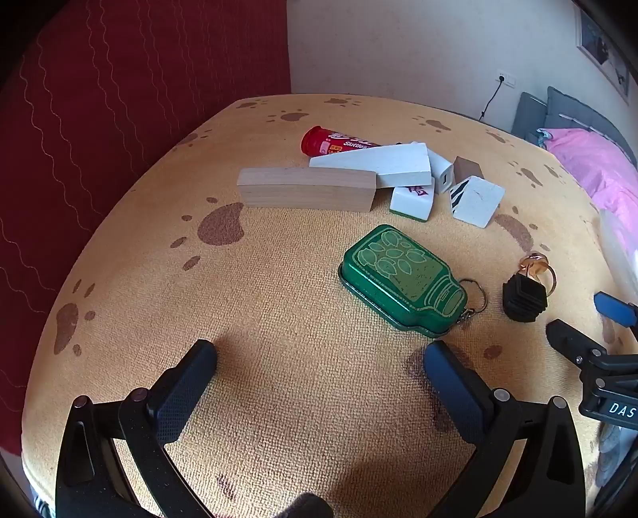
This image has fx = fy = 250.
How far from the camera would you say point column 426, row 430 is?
Looks like 0.088 m.
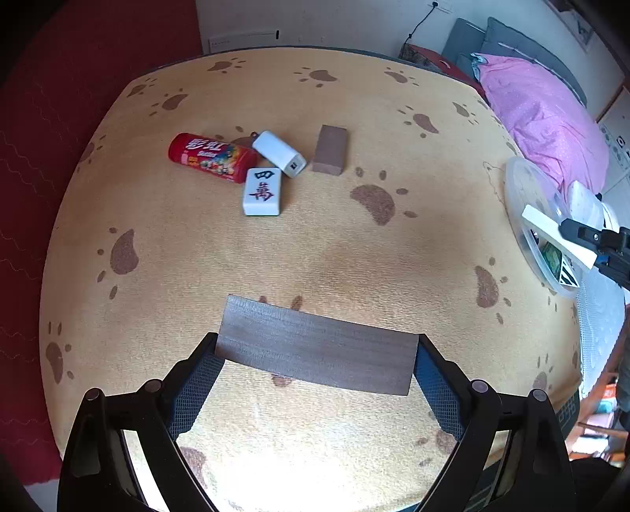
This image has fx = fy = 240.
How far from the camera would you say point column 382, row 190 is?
Looks like 0.222 m.
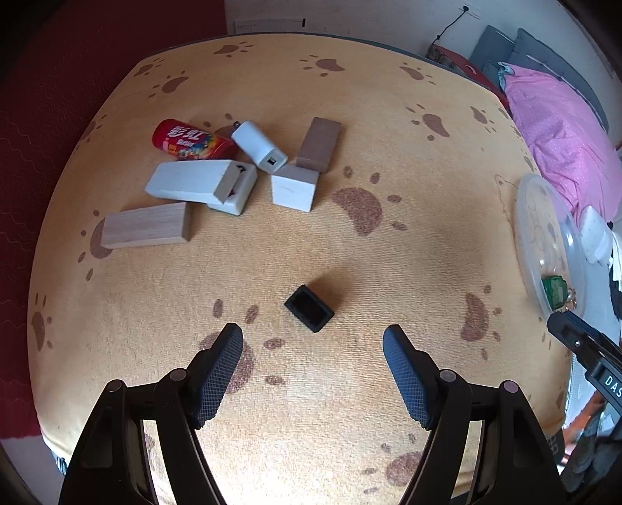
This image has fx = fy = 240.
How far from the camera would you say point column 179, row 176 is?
Looks like 0.156 m.
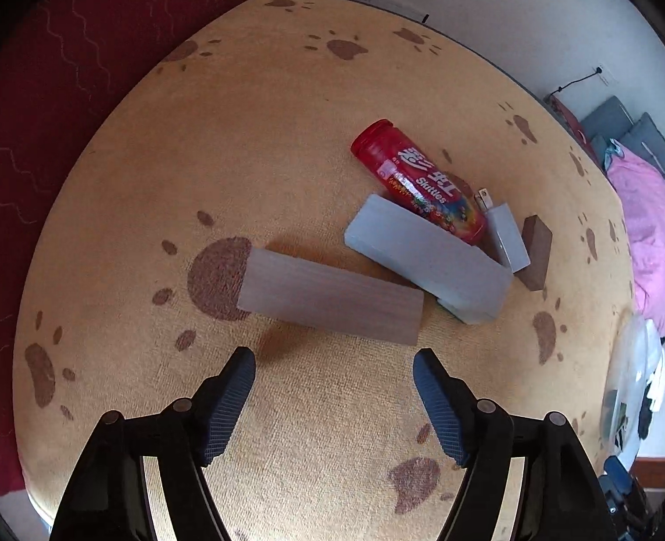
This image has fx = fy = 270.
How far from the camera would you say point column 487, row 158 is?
Looks like 0.193 m.
